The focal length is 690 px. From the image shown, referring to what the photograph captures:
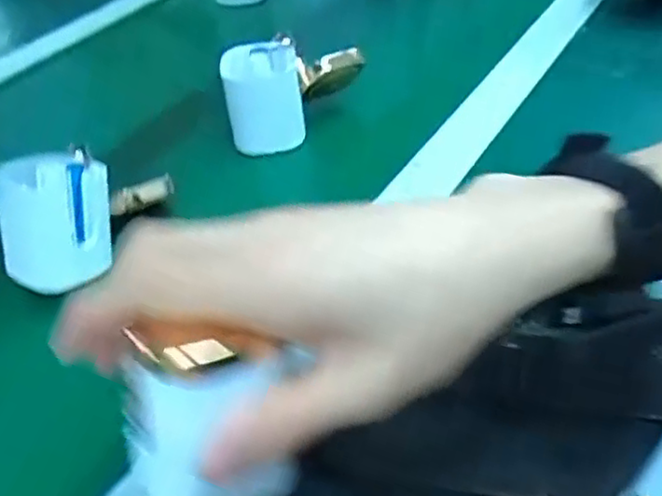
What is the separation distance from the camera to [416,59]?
65.51 inches

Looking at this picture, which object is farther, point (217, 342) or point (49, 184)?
point (49, 184)

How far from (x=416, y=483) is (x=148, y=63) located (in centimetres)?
70.9

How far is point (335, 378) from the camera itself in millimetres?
223

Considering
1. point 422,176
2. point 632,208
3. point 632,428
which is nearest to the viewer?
point 632,208

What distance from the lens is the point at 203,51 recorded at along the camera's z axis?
33.26 inches

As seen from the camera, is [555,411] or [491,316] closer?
[491,316]

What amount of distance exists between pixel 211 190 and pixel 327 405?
0.329 m

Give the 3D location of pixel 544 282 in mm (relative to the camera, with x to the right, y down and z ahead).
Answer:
(72, 12, 232)

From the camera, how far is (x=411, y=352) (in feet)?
0.738

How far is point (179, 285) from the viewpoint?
221 mm

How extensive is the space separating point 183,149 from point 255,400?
34.1 cm

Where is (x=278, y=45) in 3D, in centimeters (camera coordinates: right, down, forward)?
(-3.9, -15.0, 51.0)

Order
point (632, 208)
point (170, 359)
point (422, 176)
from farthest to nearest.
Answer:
point (422, 176), point (632, 208), point (170, 359)

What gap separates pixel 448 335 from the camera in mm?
226

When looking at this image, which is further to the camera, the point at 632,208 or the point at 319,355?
the point at 632,208

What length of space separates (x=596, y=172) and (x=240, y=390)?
155 mm

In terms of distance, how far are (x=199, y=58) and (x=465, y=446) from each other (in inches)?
26.81

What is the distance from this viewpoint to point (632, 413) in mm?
310

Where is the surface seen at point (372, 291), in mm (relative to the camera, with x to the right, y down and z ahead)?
(13, 14, 219)

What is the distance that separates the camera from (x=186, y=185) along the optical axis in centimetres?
51.4

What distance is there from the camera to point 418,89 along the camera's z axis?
1733 mm

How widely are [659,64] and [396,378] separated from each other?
0.458 meters
